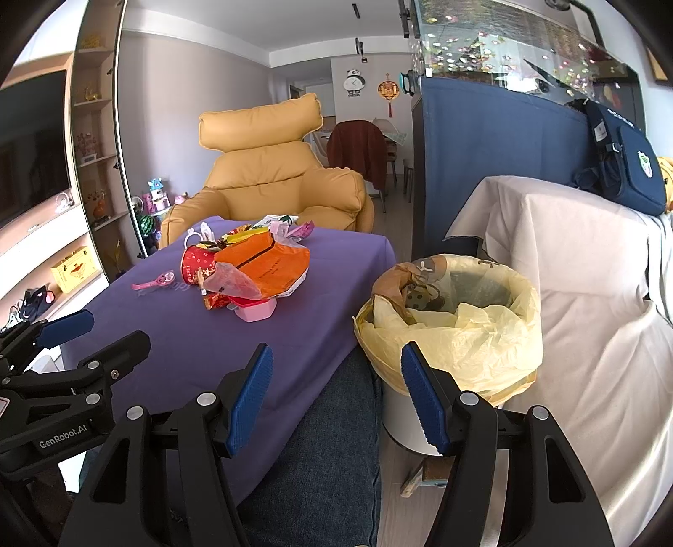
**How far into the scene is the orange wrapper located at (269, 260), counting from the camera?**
Around 1.3 ft

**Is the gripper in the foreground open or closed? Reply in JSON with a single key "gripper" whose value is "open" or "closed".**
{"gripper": "open"}

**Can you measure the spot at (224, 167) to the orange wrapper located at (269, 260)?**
Around 3.3 ft

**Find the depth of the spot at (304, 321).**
Around 1.1 ft

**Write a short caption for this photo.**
Robot grippers in a cluttered living room

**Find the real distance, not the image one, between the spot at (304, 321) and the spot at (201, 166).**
Around 10.0 ft

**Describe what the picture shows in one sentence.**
Black robot grippers with blue-tipped fingers reach into a living room where a purple-covered table holds a pile of colourful wrappers and other items, next to a lined trash bin, with a tan armchair behind.

